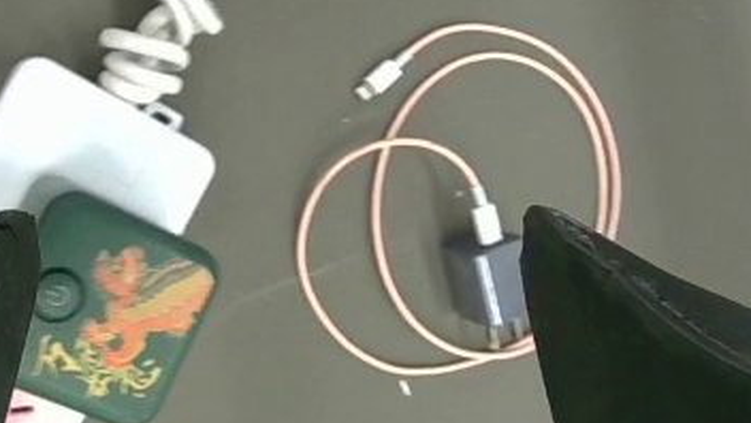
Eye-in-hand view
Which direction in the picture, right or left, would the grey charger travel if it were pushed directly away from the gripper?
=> right
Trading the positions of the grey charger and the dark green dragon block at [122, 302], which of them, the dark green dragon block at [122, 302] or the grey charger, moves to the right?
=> the dark green dragon block
